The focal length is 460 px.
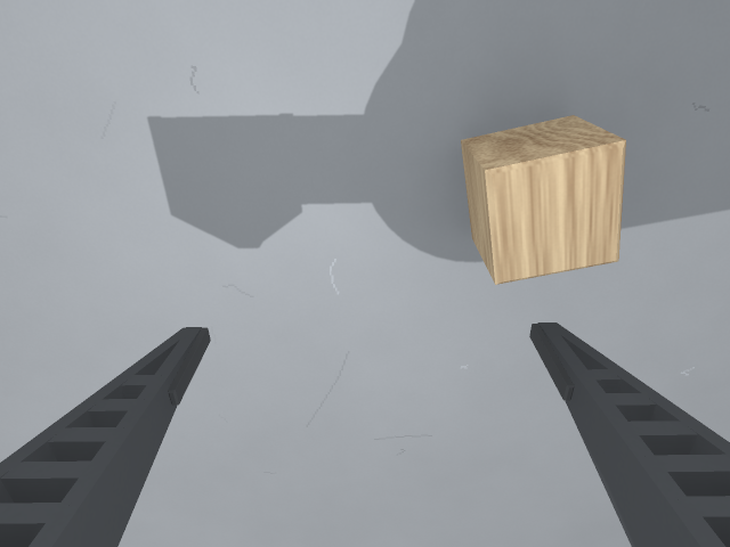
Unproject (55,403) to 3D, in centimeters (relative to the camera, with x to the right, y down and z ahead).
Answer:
(-12.0, 5.1, 17.7)

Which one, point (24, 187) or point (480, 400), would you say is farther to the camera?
point (480, 400)

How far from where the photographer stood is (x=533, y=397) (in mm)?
178

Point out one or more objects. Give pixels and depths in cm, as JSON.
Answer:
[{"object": "cube", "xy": [545, 197], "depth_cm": 10.5}]

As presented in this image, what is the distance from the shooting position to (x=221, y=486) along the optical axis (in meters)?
0.203

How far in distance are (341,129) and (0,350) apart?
0.146 meters

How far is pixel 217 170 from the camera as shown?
0.435 feet

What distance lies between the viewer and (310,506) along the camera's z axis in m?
0.211

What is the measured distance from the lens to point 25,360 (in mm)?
167

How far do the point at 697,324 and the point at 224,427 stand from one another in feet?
0.594

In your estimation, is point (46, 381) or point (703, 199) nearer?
point (703, 199)

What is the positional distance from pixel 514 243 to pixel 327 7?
7.4 cm

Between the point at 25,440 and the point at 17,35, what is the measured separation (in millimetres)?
156

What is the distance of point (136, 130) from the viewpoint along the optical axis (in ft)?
0.416

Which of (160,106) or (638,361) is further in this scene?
(638,361)

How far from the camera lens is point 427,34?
0.381 ft

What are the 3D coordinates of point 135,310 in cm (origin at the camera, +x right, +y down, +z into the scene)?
(-7.8, 1.3, 15.6)

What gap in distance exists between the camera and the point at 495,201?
0.105 m
